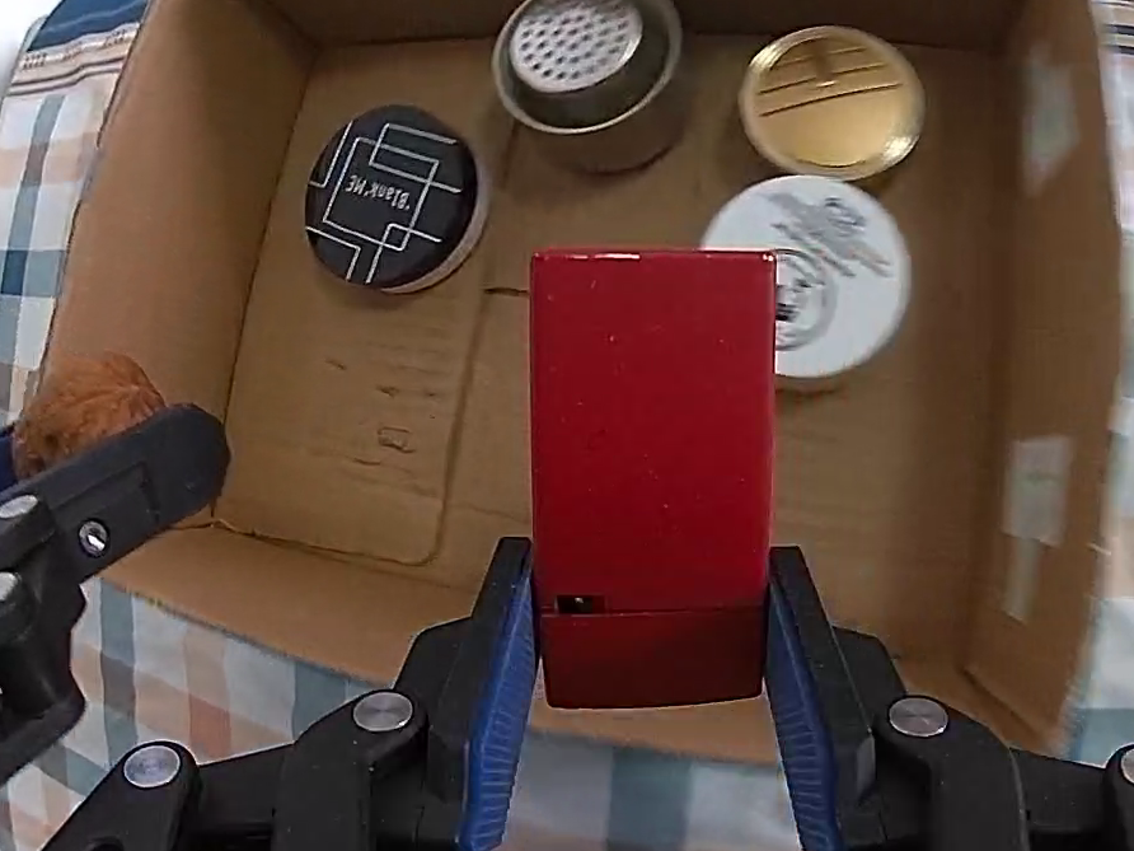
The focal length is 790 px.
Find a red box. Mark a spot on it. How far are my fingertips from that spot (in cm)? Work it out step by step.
Where the fingertips would meet: at (649, 579), depth ≈ 12.9 cm
Red box: at (650, 345), depth ≈ 9.7 cm
Ahead = object depth - fingertip depth = 9.7 - 12.9 = -3.2 cm
Right of the fingertips ≈ 0.0 cm
Down from the fingertips ≈ -3.9 cm
Straight-line distance = √(ahead² + right² + down²) = √((-3.2)² + 0.0² + (-3.9)²) = 5.0 cm
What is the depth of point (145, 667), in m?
0.318
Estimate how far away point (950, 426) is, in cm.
25.9
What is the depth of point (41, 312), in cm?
37.1
